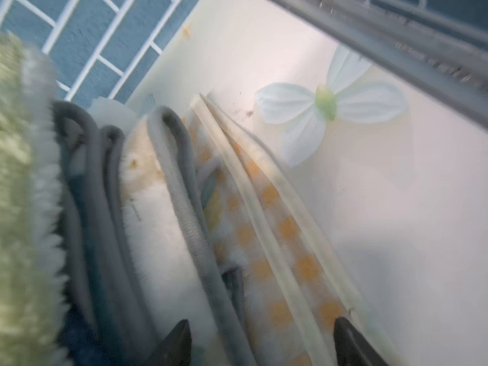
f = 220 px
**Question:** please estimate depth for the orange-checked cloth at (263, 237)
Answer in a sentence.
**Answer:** The camera is 6.1 inches from the orange-checked cloth at (263, 237).

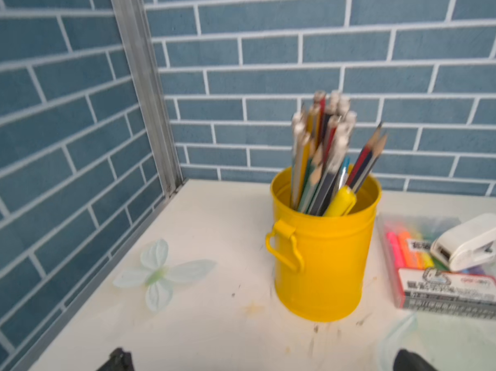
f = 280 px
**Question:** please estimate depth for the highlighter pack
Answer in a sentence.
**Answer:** The camera is 10.5 inches from the highlighter pack.

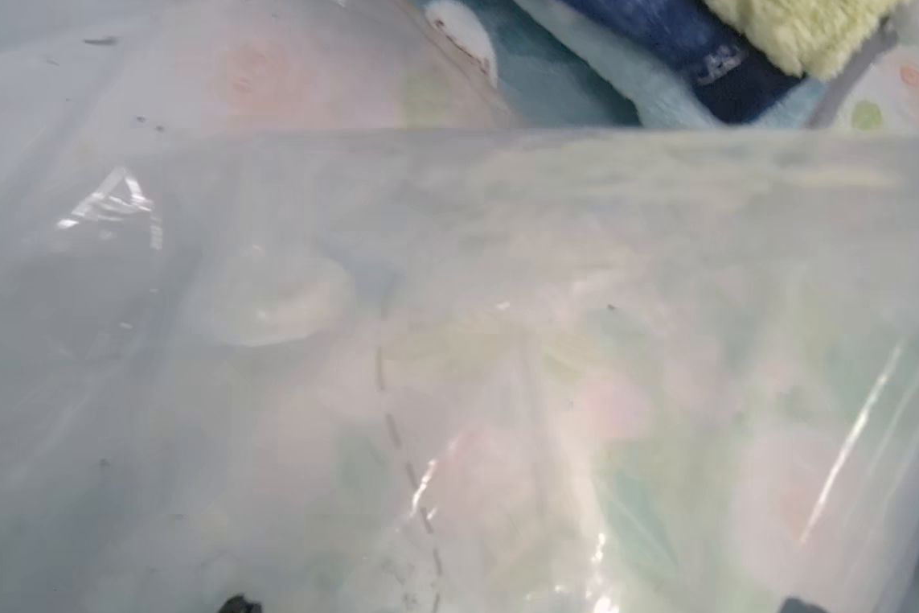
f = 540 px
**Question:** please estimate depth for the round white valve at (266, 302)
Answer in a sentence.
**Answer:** The camera is 9.5 inches from the round white valve at (266, 302).

